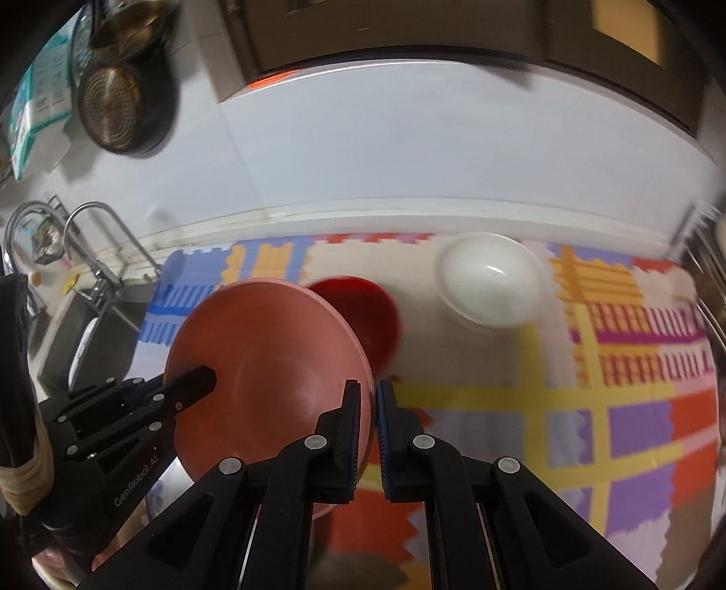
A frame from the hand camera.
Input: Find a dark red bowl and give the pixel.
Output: (372, 313)
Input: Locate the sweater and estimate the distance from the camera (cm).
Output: I can't see the sweater here.
